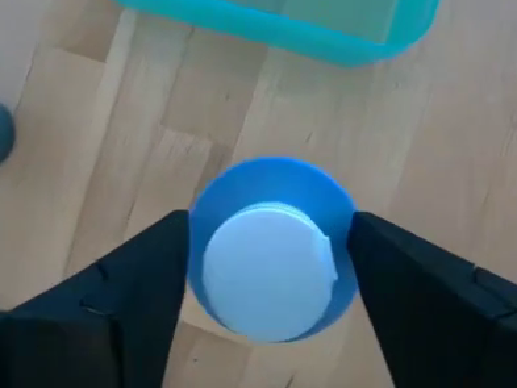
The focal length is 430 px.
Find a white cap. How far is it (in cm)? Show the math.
Pixel: (269, 258)
Edge pixels: (221, 225), (317, 321)
Apparent size = sqrt((317 - 221)^2 + (321 - 225)^2) = 136 px
Physical size ≈ 2.9 cm
Distance from the camera = focal length * physical size / apparent size = 430 * 2.9 / 136 = 9.2 cm
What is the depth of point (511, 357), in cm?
5.3
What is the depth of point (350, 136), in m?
0.241
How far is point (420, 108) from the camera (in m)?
0.236
